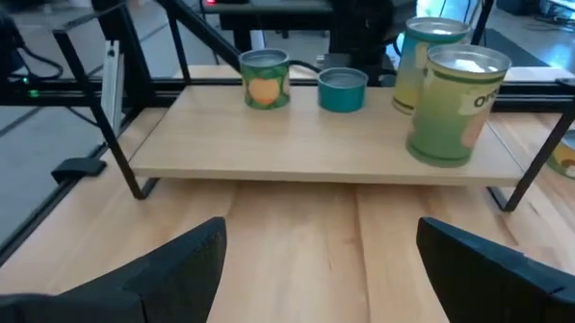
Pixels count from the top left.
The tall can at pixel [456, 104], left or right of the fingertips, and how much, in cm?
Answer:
12.7 cm to the right
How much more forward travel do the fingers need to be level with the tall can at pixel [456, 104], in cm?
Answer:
18.0 cm
